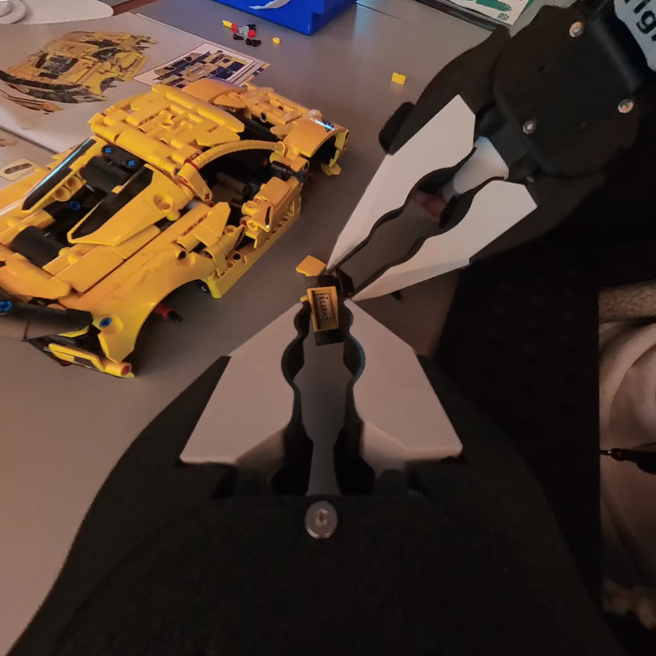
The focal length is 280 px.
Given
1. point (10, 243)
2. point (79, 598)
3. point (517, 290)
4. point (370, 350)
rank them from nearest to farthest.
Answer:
point (79, 598), point (370, 350), point (10, 243), point (517, 290)

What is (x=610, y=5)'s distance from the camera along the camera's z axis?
0.369ft

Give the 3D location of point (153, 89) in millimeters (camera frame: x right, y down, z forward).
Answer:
(-108, -148, 171)

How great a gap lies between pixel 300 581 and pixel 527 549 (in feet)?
0.13

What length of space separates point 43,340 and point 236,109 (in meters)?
0.21

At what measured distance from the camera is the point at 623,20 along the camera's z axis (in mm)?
112

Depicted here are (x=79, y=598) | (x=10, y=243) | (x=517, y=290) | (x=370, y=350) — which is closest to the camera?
(x=79, y=598)

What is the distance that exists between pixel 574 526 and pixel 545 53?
0.726 ft

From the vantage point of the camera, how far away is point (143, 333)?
0.17m

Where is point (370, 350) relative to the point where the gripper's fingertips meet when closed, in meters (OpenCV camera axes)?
(0.015, 0.022, -0.055)

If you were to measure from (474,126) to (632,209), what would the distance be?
6.35 inches

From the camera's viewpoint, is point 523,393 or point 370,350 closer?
point 370,350

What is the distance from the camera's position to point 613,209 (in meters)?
0.20

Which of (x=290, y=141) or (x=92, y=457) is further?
(x=290, y=141)

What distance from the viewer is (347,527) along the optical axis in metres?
0.05

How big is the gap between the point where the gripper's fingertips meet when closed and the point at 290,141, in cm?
13.1

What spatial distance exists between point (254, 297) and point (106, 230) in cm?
8.6

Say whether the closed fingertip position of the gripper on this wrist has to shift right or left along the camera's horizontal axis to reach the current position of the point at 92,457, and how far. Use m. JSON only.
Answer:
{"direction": "left", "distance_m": 0.120}

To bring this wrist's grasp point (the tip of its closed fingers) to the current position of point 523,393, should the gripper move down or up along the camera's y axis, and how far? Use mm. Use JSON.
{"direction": "down", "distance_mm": 53}

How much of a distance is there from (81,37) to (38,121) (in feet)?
0.56

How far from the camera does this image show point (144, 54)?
1.012ft

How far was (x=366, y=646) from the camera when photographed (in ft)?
0.12

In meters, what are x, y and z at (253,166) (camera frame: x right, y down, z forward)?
(-0.051, -0.111, 0.190)

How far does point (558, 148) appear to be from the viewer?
5.09 inches

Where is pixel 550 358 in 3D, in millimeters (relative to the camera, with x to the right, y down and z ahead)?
(141, 19, 175)

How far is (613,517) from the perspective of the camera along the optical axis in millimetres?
168

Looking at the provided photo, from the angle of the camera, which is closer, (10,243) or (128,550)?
(128,550)
